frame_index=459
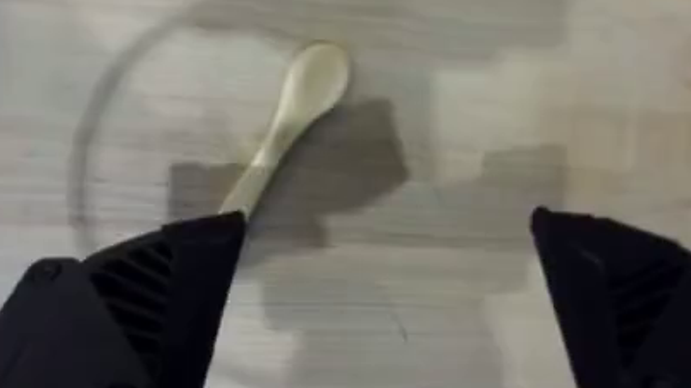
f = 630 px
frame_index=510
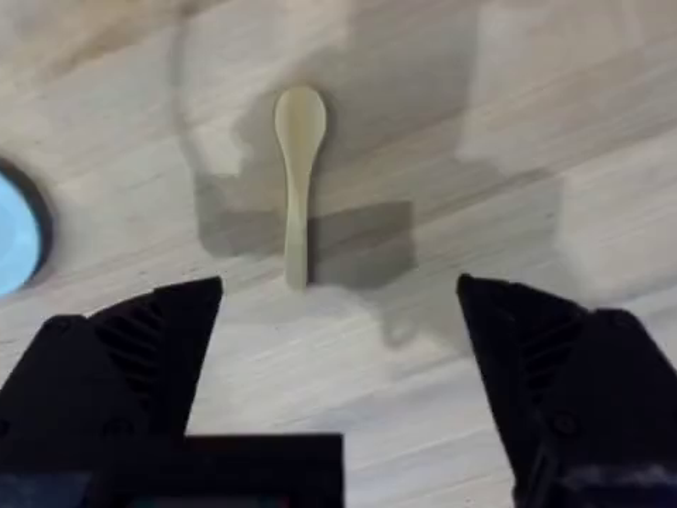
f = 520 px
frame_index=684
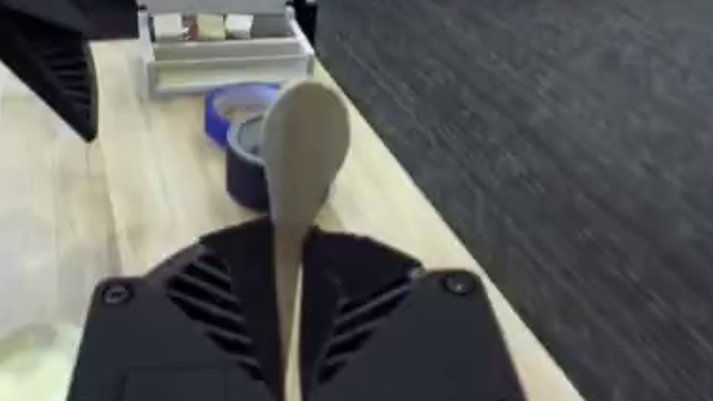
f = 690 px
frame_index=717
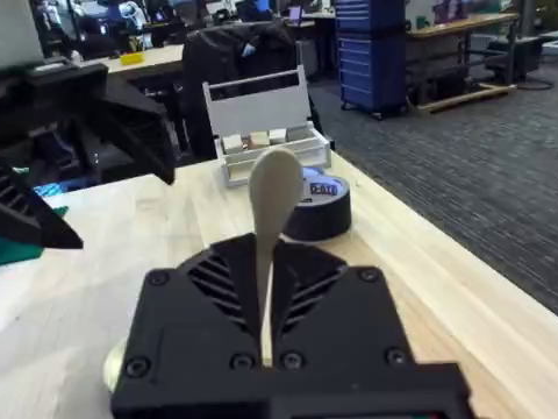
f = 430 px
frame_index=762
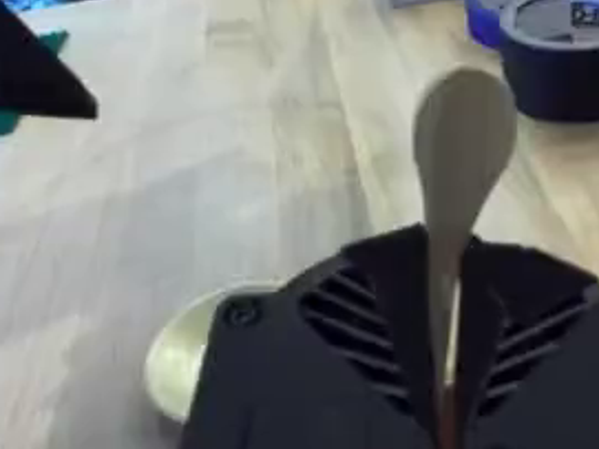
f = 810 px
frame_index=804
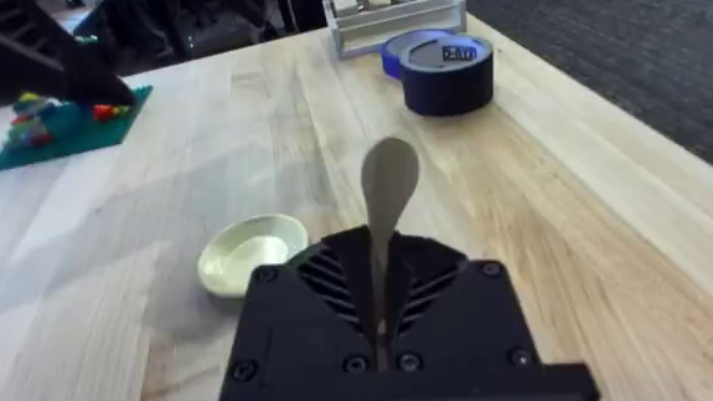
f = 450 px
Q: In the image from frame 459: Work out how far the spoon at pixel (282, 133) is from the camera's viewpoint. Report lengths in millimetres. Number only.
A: 277
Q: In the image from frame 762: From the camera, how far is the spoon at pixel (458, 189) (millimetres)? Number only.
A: 171
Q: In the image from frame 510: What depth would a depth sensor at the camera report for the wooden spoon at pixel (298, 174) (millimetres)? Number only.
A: 257
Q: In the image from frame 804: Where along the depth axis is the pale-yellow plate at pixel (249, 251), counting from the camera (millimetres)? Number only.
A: 337
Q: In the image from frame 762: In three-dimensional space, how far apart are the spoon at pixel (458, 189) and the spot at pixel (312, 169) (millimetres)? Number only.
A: 300
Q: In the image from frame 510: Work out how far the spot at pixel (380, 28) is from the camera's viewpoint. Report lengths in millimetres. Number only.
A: 240
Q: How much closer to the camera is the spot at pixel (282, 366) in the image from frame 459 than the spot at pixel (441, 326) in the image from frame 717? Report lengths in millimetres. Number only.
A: 64
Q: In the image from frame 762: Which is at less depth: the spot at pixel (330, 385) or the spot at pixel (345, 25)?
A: spot at pixel (330, 385)
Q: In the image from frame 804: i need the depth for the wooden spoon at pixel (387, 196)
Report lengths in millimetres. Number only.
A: 173
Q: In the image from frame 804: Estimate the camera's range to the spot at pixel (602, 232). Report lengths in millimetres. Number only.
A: 289
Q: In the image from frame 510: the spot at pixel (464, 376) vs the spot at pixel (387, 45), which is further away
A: spot at pixel (464, 376)
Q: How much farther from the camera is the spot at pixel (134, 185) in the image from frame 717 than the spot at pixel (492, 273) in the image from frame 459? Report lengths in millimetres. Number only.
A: 453
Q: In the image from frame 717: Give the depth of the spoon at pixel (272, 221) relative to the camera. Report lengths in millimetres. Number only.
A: 175
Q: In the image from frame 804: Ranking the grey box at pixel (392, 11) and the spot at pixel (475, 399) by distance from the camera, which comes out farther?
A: grey box at pixel (392, 11)
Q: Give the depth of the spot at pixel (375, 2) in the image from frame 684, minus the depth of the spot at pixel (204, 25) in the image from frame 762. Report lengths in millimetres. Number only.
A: 2732
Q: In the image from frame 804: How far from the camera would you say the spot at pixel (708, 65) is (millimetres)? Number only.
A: 2050
